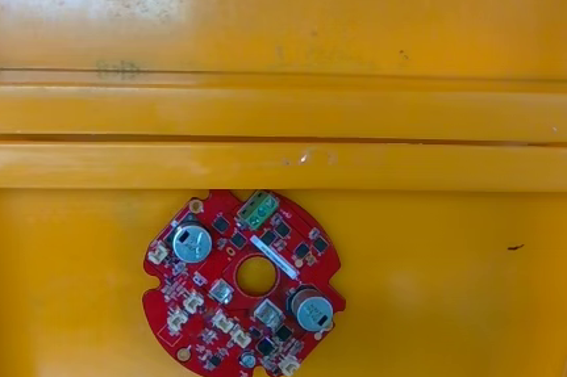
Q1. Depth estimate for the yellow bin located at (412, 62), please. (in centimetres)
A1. 21.8

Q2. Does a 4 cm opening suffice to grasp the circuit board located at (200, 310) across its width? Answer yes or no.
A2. No.

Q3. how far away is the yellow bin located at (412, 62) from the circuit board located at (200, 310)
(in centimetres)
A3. 14.2

